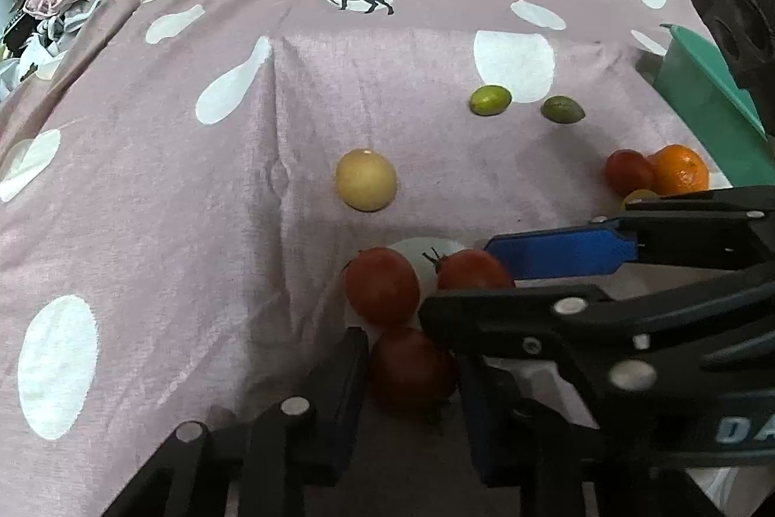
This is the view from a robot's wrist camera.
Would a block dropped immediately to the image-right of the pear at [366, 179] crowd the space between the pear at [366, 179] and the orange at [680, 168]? yes
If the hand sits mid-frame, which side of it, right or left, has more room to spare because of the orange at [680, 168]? left
